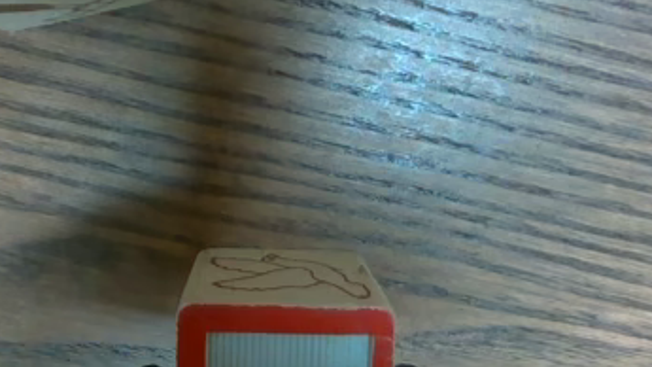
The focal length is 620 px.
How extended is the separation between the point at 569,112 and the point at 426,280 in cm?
3.9

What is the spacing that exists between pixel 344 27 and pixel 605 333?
0.245 feet

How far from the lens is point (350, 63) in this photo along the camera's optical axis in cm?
10.8

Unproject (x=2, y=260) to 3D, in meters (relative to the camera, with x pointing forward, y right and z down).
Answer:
(0.106, -0.059, 0.014)

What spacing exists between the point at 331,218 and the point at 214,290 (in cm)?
3.1

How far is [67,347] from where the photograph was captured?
4.32 inches

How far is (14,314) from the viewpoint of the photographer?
0.354 feet

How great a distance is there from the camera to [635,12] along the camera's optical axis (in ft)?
0.367

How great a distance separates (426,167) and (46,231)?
2.73 inches

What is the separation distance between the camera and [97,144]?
10.5 cm

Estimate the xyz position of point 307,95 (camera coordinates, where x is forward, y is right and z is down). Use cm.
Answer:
(10.8, -0.4, -1.5)

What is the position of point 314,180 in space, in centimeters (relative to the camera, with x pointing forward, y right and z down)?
(11.0, -0.2, -0.1)

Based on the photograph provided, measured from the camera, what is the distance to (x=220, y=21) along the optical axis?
10.5 cm

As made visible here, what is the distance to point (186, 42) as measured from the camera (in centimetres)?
10.5

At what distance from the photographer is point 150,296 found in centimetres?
11.0

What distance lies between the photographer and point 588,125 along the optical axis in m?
0.114

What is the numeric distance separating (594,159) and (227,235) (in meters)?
0.067

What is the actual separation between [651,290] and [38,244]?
113 millimetres
